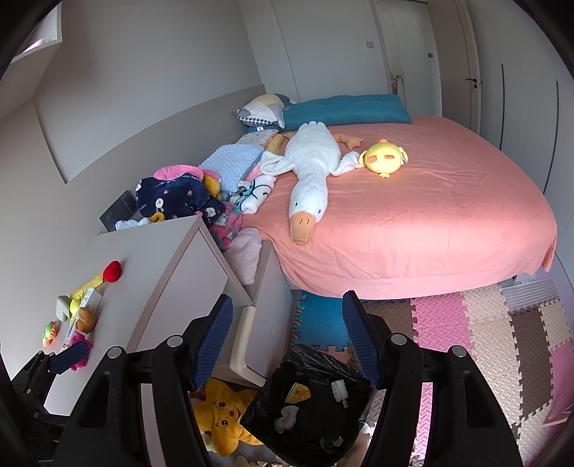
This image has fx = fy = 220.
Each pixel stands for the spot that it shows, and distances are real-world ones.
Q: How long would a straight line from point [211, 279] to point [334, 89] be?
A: 278.0 centimetres
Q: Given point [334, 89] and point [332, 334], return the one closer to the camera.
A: point [332, 334]
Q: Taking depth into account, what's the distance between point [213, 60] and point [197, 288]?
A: 175.5 centimetres
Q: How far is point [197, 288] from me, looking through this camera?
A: 39.4 centimetres
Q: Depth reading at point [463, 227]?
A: 62.1 centimetres
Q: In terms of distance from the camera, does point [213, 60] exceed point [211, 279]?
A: yes
